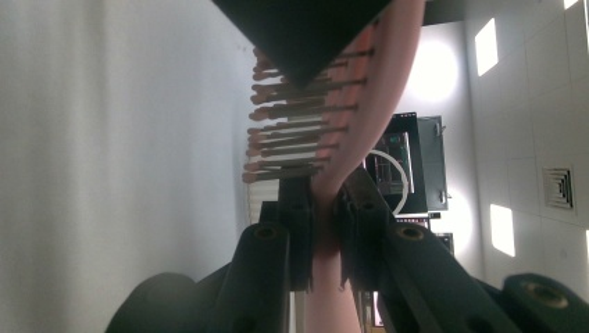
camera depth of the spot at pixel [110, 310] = 13 cm
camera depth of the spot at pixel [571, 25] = 230 cm
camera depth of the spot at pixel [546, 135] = 258 cm
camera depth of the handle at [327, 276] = 9 cm
